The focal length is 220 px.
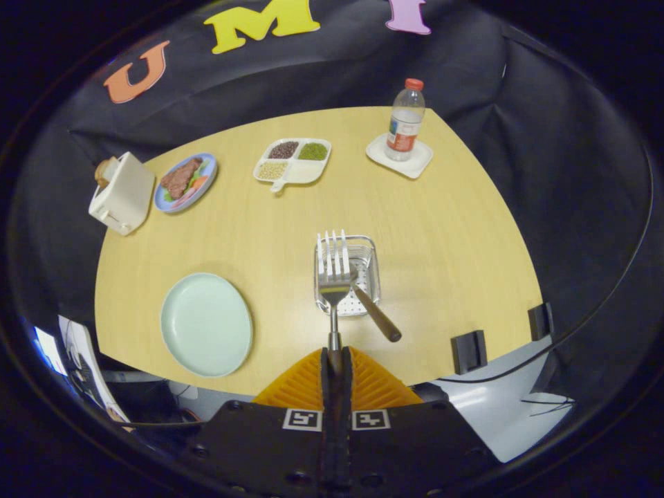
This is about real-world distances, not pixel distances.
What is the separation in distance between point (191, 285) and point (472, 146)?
46.42 inches

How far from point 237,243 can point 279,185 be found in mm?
154

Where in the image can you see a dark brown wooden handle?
[374, 312]

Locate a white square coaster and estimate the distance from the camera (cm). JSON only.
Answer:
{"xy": [399, 159], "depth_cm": 42.5}

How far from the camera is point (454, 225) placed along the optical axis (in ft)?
1.200

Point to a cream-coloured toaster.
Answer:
(122, 194)

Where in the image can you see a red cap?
(414, 84)

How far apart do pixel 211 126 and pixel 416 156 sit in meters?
0.739

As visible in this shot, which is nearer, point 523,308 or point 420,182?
point 523,308

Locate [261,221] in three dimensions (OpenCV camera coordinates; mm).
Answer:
(-136, -60, 409)

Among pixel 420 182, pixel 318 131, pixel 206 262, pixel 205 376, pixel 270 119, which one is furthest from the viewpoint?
pixel 270 119

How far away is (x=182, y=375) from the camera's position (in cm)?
28.0

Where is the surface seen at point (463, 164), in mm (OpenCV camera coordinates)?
(310, -235, 429)

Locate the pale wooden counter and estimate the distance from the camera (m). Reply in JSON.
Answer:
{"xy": [449, 242], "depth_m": 0.354}

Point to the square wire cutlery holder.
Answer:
(365,265)

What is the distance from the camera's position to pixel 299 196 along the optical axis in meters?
0.427

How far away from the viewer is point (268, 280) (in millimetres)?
359

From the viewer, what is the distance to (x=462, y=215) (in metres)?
0.373

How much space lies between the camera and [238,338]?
306 mm

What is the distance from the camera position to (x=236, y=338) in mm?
307

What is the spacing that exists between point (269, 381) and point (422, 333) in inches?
10.10

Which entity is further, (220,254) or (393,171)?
(393,171)

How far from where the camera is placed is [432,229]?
369mm
